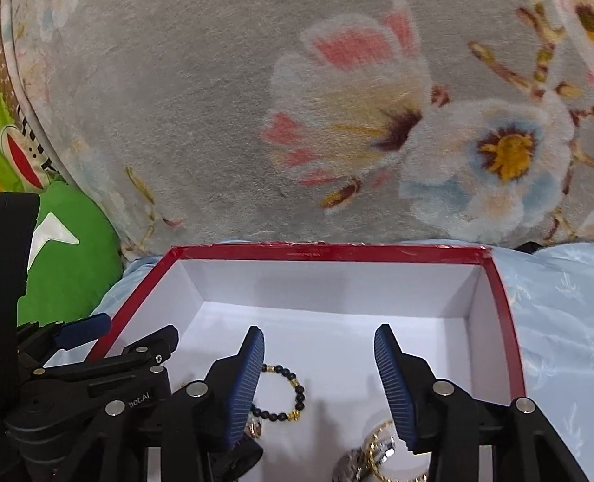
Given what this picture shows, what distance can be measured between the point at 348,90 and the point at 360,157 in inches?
2.94

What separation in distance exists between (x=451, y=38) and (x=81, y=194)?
0.634 metres

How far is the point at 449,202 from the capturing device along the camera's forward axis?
296 millimetres

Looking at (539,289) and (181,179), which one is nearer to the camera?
(539,289)

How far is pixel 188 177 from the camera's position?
35.7cm

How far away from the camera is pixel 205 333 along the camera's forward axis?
12.26 inches

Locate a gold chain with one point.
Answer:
[374, 468]

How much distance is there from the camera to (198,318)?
33.4cm

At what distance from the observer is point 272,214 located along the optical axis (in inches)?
14.65

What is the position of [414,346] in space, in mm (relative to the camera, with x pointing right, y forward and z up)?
(107, 236, -96)

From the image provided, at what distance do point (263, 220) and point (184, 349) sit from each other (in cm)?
19.3

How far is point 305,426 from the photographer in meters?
0.199

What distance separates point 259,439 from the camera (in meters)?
0.196

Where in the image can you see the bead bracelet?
[292,392]

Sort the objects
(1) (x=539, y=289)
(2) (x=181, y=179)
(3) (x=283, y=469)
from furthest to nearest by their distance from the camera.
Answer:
(2) (x=181, y=179) → (1) (x=539, y=289) → (3) (x=283, y=469)

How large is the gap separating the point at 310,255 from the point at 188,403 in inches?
7.66

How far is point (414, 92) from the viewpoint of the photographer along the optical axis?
225 mm

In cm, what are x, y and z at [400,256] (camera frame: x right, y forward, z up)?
(8.5, 22.6, -1.2)

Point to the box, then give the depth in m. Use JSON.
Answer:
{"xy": [317, 251], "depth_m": 0.251}

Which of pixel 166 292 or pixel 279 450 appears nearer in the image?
pixel 279 450
